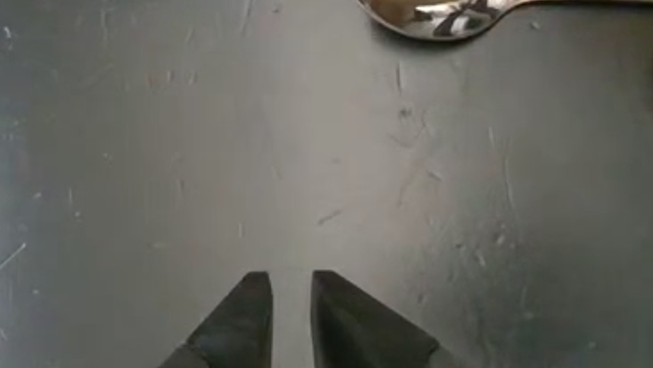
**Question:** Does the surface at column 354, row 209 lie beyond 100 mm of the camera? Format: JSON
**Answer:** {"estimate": true}

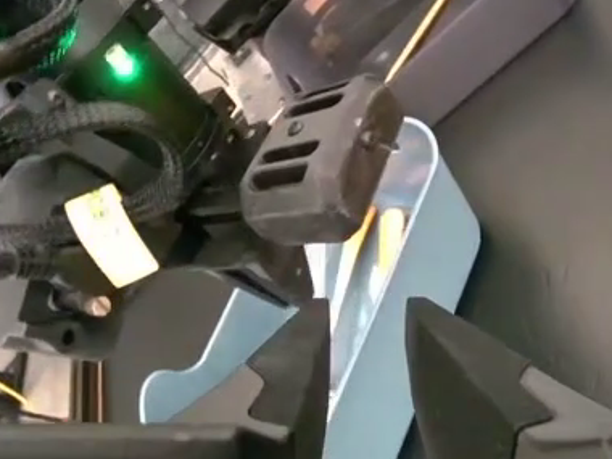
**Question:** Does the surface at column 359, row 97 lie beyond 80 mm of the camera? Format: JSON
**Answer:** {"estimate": true}

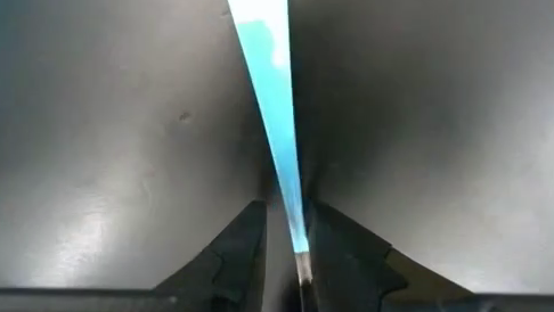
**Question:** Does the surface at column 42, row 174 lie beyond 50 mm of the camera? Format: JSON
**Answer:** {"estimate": true}

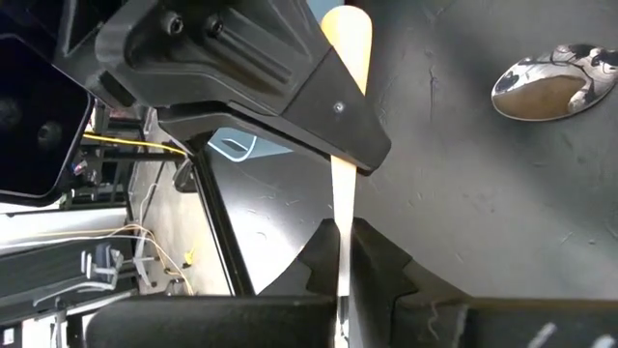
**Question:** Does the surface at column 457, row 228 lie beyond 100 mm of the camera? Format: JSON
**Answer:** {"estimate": true}

